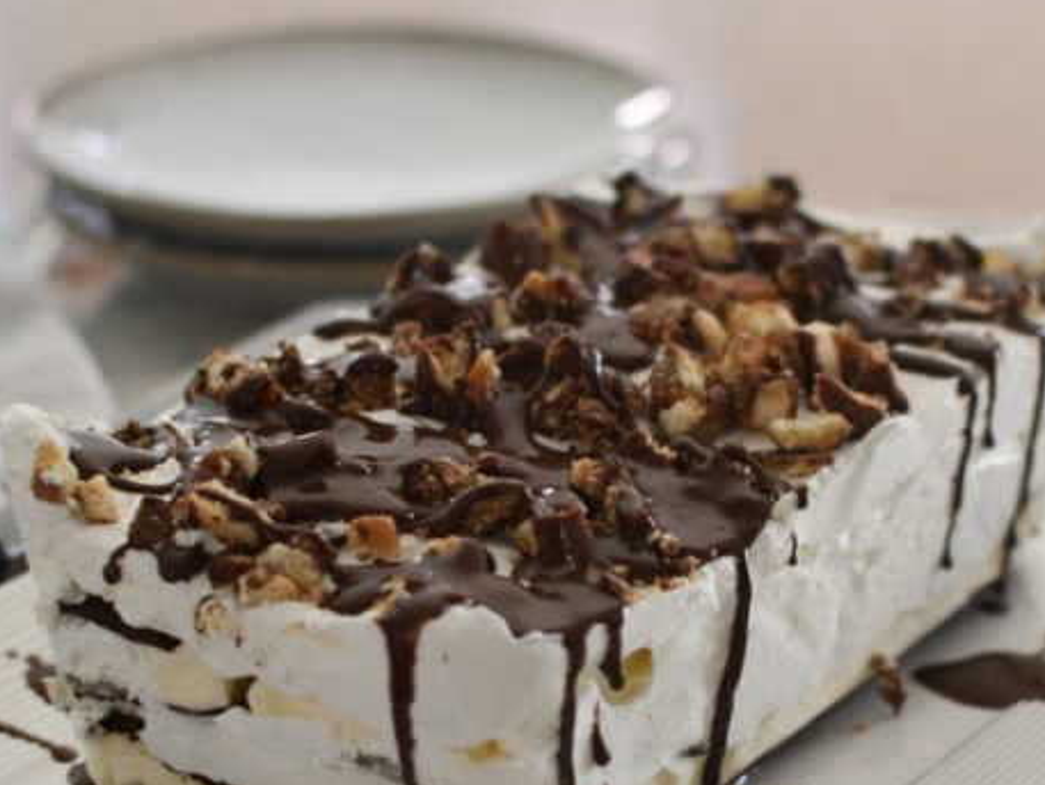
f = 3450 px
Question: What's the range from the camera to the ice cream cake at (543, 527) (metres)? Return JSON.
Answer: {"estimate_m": 0.673}

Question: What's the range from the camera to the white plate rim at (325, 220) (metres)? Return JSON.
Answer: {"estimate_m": 0.990}

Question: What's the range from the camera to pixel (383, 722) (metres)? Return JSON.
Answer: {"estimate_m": 0.661}

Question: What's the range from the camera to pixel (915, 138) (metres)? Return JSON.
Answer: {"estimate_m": 1.194}

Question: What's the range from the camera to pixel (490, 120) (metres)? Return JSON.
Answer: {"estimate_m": 1.123}

